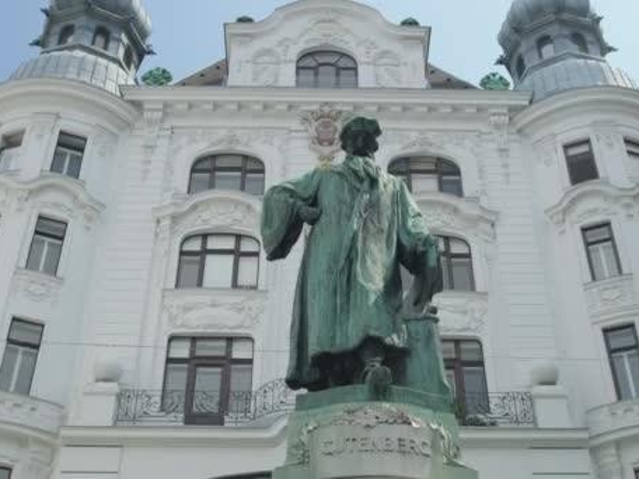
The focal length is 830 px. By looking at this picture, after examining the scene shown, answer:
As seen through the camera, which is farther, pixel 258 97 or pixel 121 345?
pixel 258 97

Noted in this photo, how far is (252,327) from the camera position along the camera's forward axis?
1786cm

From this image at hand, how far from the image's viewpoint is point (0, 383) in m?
16.4

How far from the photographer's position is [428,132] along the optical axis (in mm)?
21729

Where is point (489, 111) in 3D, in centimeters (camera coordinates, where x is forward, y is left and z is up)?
(2183, -446, 336)

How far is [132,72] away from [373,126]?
62.7 ft

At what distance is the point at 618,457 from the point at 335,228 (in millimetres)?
11769

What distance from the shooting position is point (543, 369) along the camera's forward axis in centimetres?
1629

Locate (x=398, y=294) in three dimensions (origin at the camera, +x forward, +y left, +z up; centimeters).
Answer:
(605, -57, -40)

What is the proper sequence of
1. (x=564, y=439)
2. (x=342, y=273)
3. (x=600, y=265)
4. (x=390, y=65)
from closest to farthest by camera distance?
1. (x=342, y=273)
2. (x=564, y=439)
3. (x=600, y=265)
4. (x=390, y=65)

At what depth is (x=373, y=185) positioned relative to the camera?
6487 millimetres

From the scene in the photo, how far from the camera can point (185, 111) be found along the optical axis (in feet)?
71.8

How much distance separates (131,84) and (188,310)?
24.5 ft

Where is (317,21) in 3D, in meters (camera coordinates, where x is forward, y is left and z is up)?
(23.94, 0.06, 6.25)

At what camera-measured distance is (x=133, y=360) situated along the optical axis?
56.6 feet

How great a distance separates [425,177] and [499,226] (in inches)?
93.8

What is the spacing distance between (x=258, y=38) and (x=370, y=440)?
66.1 feet

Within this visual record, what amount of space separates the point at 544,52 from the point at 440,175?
622 cm

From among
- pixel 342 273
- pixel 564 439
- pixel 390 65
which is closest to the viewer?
pixel 342 273

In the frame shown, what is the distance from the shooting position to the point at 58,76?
21.3m

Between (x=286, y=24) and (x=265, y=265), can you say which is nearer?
(x=265, y=265)

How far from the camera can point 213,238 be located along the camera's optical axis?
19.6m

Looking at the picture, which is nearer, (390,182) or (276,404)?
(390,182)
